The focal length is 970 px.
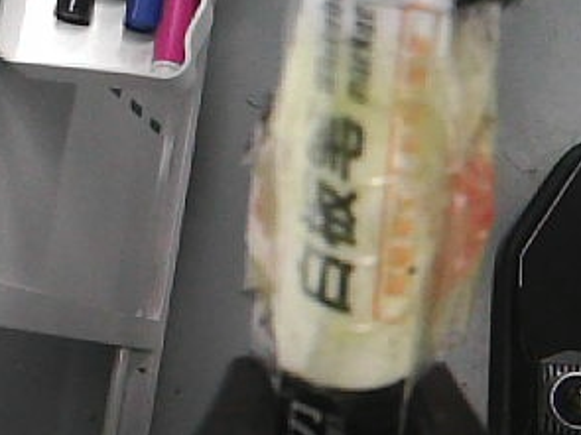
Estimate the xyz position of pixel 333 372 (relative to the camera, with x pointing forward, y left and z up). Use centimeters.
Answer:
(10.2, -0.5, -1.6)

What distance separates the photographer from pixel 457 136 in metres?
0.100

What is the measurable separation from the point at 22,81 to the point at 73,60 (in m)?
0.038

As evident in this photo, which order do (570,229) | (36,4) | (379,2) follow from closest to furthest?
1. (379,2)
2. (36,4)
3. (570,229)

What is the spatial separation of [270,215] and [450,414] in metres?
0.028

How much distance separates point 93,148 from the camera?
1.777ft

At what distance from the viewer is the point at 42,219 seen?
482 mm

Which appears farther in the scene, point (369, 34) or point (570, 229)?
point (570, 229)

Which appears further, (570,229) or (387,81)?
(570,229)

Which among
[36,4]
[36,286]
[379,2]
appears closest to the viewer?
[379,2]

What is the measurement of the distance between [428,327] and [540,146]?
39.60 inches

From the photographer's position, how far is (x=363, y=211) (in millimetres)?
96

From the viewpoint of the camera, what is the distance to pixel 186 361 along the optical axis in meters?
1.082

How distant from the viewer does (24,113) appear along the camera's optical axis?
17.83 inches

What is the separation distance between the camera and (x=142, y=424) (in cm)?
67.5

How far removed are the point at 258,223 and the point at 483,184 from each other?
0.083 feet

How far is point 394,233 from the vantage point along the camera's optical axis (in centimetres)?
9.7

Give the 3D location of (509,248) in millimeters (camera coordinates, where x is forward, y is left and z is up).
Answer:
(1017, -231, -33)

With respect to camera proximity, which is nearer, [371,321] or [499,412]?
[371,321]

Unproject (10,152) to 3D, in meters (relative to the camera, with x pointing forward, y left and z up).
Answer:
(0.441, 0.124, 0.029)

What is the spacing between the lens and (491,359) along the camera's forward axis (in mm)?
1040

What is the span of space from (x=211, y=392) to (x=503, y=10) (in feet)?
1.783

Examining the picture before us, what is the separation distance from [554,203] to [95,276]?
0.544 meters
